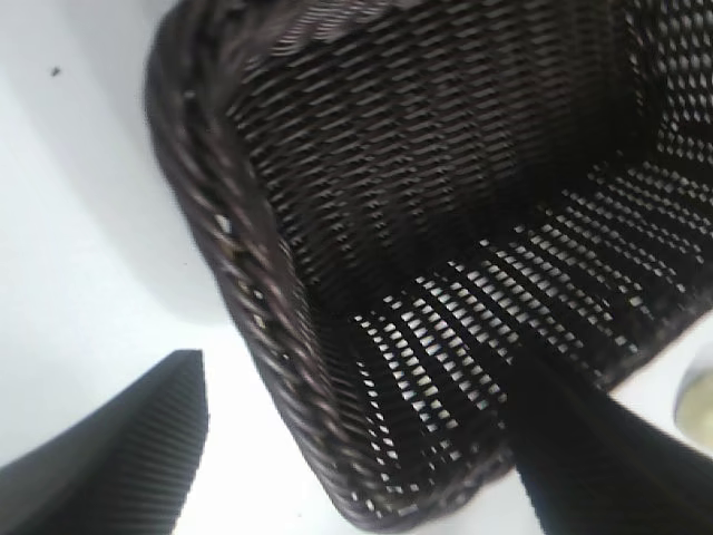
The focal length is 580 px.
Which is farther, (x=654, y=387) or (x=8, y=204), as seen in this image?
(x=654, y=387)

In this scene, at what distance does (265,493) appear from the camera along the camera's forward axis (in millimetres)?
282

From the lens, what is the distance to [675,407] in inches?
16.19

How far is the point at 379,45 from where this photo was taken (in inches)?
8.93

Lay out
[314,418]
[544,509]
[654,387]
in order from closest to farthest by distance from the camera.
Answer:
[544,509]
[314,418]
[654,387]

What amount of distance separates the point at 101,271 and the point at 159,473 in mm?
151

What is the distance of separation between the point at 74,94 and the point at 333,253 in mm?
113

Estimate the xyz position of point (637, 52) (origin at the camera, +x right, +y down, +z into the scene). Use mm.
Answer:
(135, -99, 286)

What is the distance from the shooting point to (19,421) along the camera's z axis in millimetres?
221

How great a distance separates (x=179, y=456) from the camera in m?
0.098

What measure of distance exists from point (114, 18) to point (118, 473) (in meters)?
0.172

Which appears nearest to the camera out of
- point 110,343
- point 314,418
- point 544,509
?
point 544,509

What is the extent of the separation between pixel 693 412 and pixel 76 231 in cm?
41.6

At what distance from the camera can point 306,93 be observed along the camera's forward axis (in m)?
0.221

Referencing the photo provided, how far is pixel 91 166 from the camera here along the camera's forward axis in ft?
0.675

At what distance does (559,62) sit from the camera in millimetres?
267

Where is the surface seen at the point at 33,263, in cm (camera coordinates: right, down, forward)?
(-11.8, 0.4, 20.7)

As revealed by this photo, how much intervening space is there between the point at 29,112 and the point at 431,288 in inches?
6.97

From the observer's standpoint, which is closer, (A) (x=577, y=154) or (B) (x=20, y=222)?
(B) (x=20, y=222)

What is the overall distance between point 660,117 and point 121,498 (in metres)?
0.313

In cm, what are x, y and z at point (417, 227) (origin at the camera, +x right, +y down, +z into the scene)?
(2.4, -1.1, 25.8)

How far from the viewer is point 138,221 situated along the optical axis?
217mm

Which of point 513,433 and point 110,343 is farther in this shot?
point 110,343
